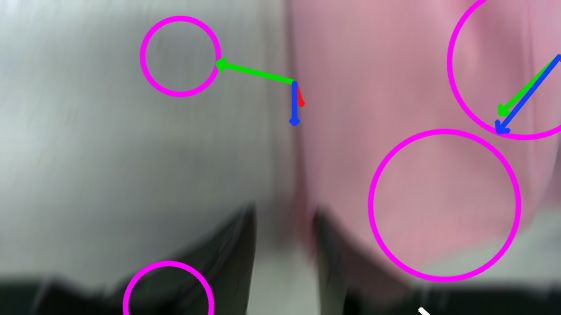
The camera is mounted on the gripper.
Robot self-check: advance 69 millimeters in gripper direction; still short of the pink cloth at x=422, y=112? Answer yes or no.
no

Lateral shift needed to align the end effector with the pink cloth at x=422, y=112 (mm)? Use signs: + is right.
62

